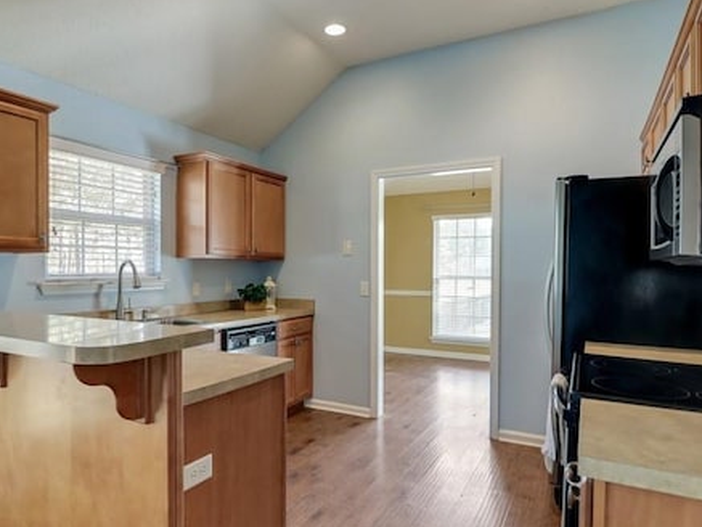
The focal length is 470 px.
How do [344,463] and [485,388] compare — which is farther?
[485,388]

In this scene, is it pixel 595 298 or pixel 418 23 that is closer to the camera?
pixel 595 298

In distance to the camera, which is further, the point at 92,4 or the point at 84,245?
the point at 84,245

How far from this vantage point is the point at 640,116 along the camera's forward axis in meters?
3.31

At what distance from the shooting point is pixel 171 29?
2.96 metres

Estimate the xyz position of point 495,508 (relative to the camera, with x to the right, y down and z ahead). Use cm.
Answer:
(78, 133, 255)

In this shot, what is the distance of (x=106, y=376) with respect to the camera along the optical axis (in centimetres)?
118

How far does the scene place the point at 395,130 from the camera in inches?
159

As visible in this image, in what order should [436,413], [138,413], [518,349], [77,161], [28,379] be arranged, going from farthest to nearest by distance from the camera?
[436,413] → [518,349] → [77,161] → [28,379] → [138,413]

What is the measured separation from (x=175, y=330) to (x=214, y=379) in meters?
0.27

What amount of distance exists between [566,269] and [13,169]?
2.93 m

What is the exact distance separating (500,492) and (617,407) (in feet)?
5.58

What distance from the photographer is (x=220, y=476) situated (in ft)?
4.88

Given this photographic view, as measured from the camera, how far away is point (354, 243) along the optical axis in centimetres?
418

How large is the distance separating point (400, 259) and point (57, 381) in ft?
20.4

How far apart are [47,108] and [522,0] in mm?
2997

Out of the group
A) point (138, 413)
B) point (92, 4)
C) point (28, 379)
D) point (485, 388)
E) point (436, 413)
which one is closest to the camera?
point (138, 413)

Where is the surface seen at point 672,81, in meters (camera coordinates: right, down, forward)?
(1.39, -0.79, 2.19)

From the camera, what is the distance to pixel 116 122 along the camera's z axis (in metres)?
3.23

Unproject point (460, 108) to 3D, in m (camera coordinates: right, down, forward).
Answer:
(0.84, -1.21, 3.82)

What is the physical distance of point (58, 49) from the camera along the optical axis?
8.71 ft

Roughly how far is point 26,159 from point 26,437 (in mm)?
1455

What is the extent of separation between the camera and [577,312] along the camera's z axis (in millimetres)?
2629
